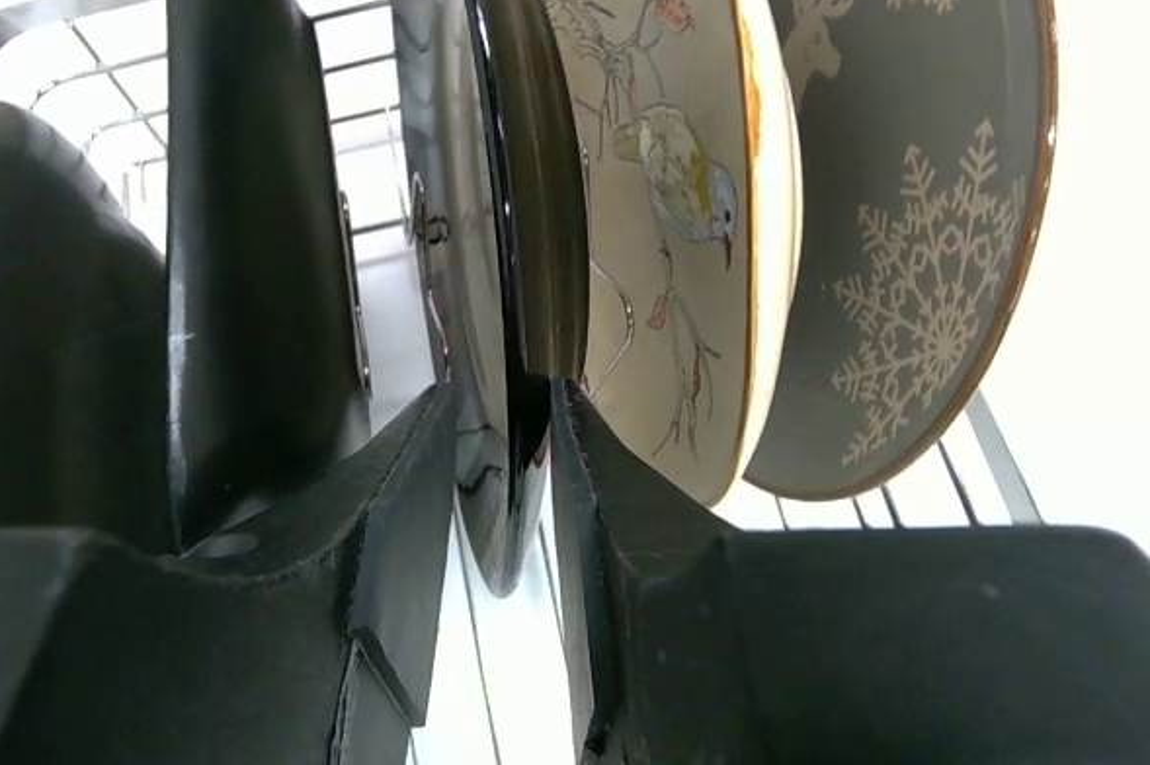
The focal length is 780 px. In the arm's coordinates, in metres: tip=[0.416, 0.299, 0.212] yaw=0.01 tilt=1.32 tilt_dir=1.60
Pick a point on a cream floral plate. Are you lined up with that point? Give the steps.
Cream floral plate: at (657, 4)
Going straight down, the gripper lands at: (501, 401)
Offset right in the picture: about 0.041 m
Offset up in the picture: about 0.133 m
Picture right, in the arm's axes = (cos(yaw), sin(yaw)) = (cos(0.01), sin(0.01)) = (1.000, 0.010)
Picture up, in the arm's axes = (-sin(yaw), cos(yaw)) = (-0.010, 1.000)
Move = offset right * picture right + offset up * picture up = 0.041 * (1.000, 0.010) + 0.133 * (-0.010, 1.000) = (0.040, 0.133) m
Goal = tip + move = (0.416, 0.299) + (0.040, 0.133) = (0.456, 0.432) m
Length of the move = sqrt(0.040^2 + 0.133^2) = 0.139 m
Lined up (within 0.02 m)? 0.139 >= 0.02, so no
